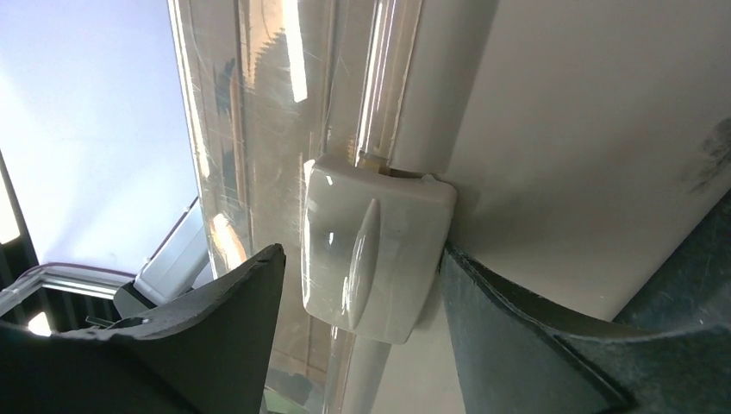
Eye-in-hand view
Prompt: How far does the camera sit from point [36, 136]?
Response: 75.5 centimeters

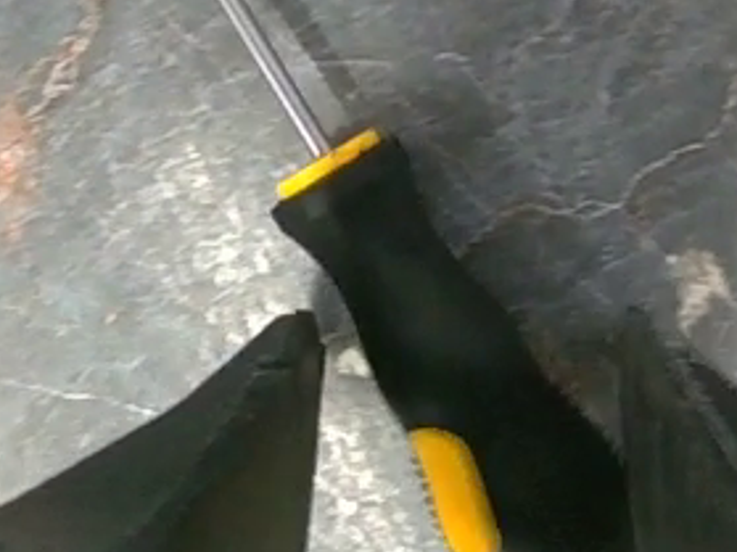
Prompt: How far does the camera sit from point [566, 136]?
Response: 14.3 centimeters

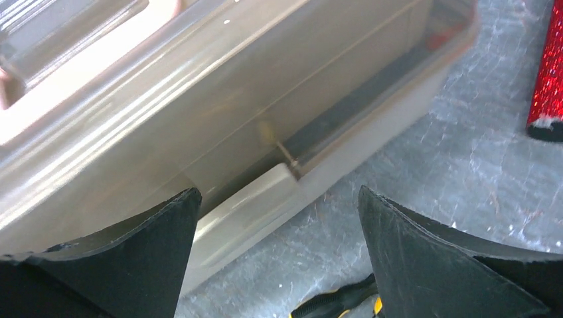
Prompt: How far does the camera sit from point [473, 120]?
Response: 27.8 centimeters

